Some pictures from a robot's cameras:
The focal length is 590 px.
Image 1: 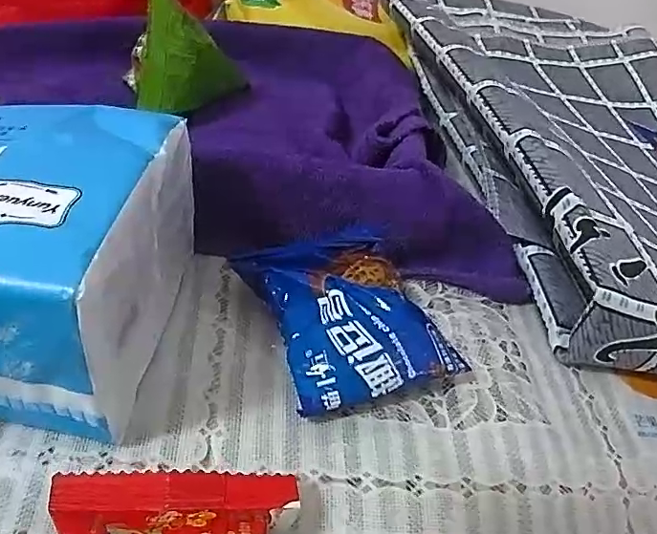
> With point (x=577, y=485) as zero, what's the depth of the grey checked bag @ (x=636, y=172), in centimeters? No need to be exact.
15 cm
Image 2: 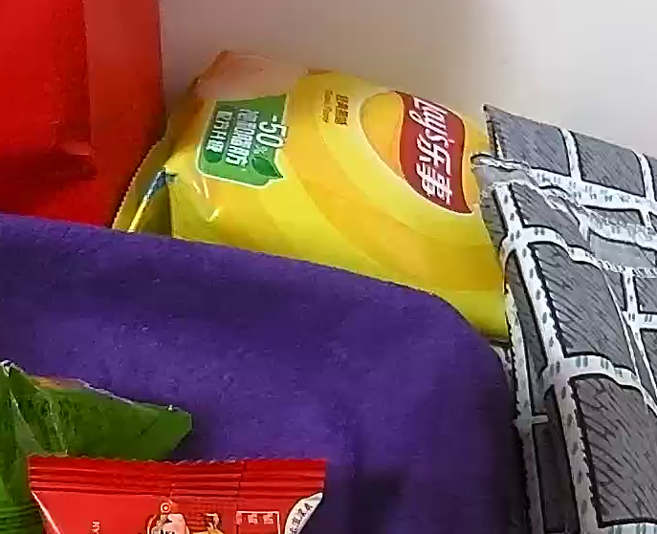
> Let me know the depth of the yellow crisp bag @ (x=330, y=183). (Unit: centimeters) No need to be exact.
20 cm
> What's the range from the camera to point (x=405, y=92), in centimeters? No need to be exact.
27 cm
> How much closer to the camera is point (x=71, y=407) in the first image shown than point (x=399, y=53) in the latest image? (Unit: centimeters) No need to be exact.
14 cm
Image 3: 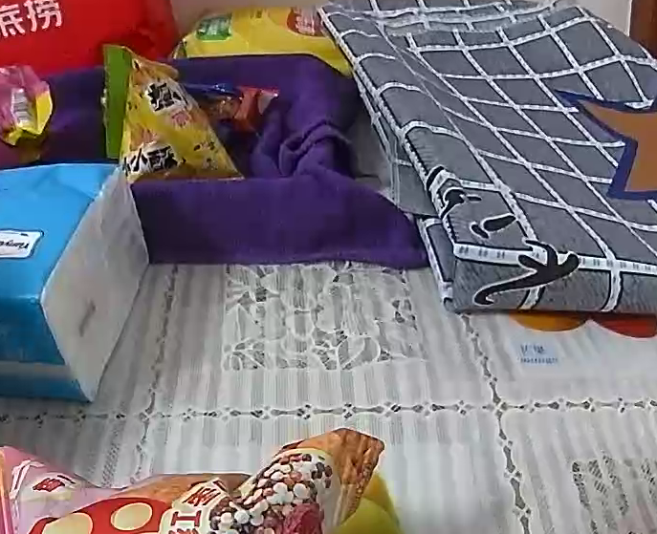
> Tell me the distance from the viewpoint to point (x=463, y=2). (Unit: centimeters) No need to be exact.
46 cm
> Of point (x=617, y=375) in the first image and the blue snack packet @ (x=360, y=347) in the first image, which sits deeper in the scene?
point (x=617, y=375) in the first image
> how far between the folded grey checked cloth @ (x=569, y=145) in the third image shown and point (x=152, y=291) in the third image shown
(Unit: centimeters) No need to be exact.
26 cm
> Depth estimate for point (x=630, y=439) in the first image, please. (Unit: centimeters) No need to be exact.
17 cm
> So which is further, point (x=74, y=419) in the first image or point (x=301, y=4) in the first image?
point (x=301, y=4) in the first image
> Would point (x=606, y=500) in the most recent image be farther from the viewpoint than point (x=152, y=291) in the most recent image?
no
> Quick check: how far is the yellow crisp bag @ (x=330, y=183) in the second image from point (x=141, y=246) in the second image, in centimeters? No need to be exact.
7 cm
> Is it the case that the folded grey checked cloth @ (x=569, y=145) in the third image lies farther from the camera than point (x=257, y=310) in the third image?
yes
